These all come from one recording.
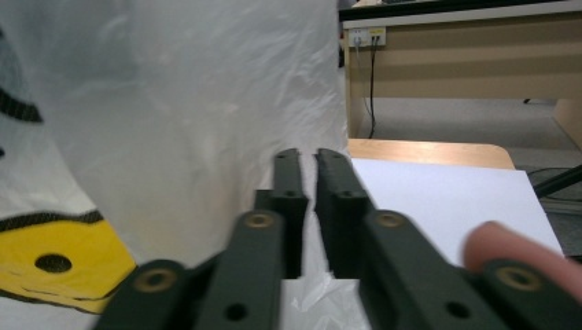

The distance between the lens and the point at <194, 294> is 62mm.
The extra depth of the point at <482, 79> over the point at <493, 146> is 893mm.
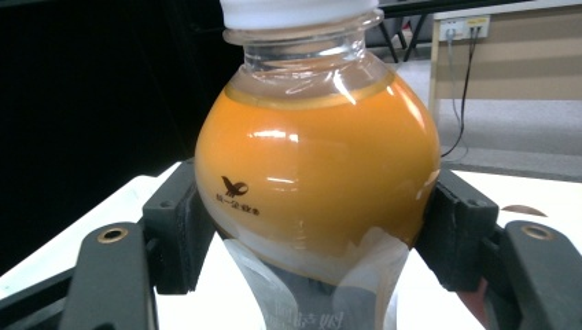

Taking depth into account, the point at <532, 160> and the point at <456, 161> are 328mm apart.
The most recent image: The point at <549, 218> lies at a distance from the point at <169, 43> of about 1420mm.
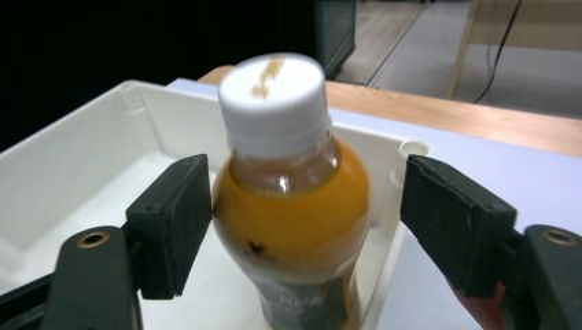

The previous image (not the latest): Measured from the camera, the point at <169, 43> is 1318mm away.
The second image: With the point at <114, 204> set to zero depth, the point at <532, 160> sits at 1078mm.
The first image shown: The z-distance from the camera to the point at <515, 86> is 1350mm.
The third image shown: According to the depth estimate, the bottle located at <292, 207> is 78mm from the camera.
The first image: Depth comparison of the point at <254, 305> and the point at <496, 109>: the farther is the point at <496, 109>.
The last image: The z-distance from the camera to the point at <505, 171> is 263mm.
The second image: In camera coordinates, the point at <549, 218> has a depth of 319mm.
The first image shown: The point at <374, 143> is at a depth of 531mm.
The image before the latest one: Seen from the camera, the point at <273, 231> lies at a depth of 65mm.
